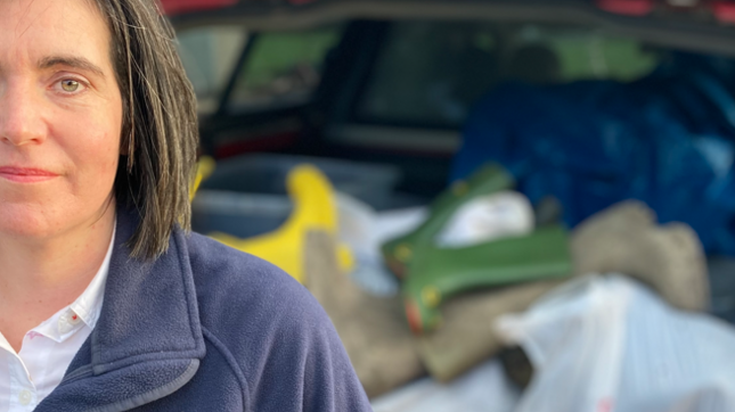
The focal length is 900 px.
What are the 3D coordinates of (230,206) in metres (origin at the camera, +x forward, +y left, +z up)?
(3.30, 0.50, 0.00)

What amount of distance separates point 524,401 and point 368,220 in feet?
3.91

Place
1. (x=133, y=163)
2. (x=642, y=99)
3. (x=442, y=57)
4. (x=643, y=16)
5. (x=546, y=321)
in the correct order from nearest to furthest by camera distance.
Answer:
(x=133, y=163)
(x=546, y=321)
(x=643, y=16)
(x=642, y=99)
(x=442, y=57)

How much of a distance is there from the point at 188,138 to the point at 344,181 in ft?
9.35

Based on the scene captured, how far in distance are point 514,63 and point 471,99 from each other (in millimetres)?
276

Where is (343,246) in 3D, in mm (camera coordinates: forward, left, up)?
(3117, 84, -140)

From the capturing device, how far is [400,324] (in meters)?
2.72

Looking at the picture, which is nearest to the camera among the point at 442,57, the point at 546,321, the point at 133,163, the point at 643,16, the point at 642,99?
the point at 133,163

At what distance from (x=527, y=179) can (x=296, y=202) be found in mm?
973

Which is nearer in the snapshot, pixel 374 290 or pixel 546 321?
pixel 546 321

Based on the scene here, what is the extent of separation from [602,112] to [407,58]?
1.21 meters

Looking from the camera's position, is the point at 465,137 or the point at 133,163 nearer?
the point at 133,163

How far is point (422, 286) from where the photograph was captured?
2.64 m

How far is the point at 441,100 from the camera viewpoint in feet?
14.7

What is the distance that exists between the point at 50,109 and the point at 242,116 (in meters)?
3.47

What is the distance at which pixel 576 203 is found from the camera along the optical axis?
3.50 metres

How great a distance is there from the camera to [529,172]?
12.0 ft

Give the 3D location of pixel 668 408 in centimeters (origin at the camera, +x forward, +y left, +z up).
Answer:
(224, -72, -49)

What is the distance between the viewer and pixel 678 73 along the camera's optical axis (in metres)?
3.77

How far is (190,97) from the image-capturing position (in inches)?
43.4

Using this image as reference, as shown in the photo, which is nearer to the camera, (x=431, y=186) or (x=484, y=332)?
(x=484, y=332)

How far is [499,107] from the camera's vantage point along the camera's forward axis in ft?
12.7

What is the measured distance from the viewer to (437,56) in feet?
14.6
